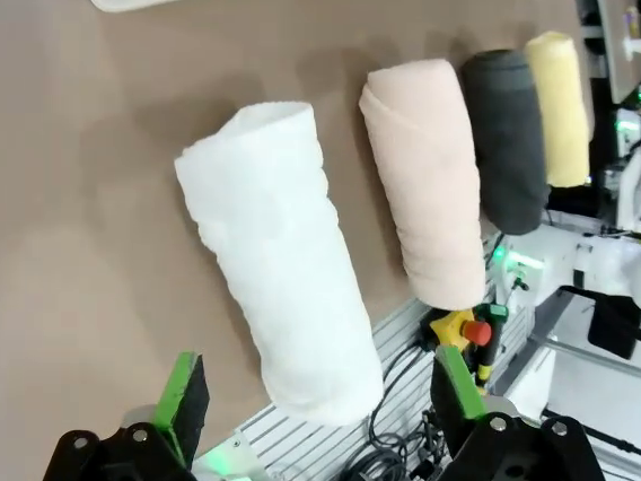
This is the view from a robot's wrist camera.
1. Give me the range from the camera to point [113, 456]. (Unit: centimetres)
Maybe 8.2 cm.
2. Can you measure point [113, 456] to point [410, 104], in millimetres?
roughly 272 mm
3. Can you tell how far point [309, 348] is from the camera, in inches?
About 9.4 in from the camera.
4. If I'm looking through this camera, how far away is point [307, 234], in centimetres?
Approximately 22.3 cm.
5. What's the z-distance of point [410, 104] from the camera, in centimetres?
About 27.8 cm from the camera.
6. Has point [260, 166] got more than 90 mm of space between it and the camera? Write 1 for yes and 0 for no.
1
